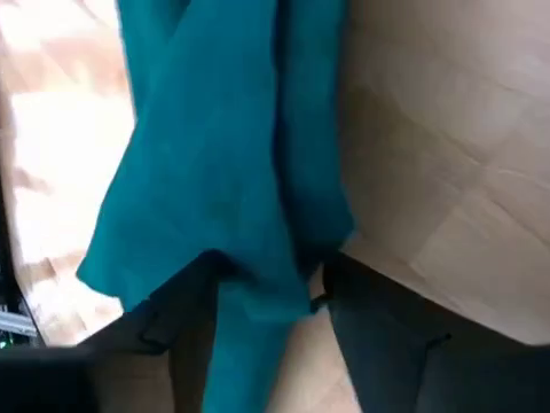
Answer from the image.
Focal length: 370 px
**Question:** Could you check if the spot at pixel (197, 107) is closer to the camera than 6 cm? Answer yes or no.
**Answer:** no

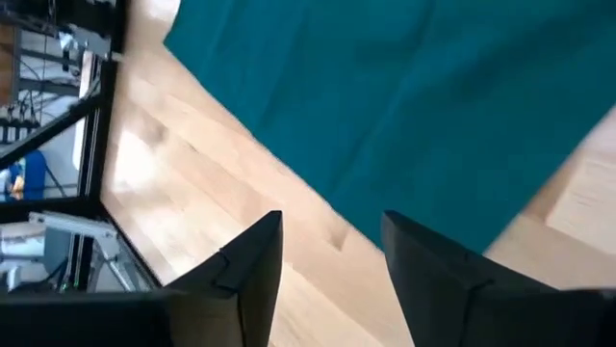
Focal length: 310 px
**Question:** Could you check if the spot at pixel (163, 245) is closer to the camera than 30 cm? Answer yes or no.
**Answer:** no

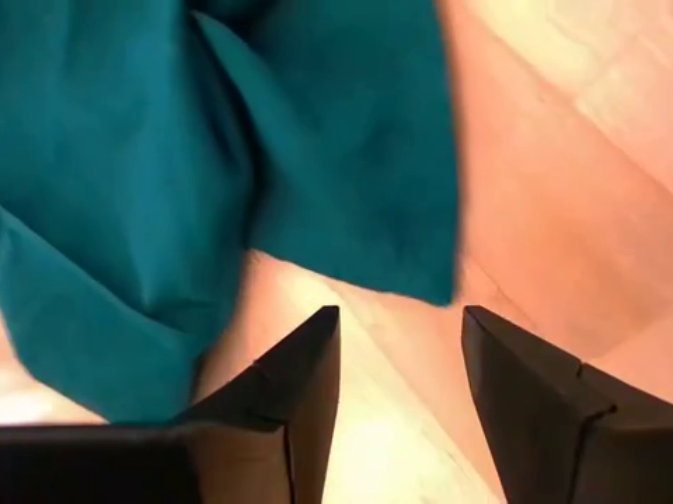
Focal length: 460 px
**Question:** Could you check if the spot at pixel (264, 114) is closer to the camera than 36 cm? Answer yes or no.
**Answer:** yes

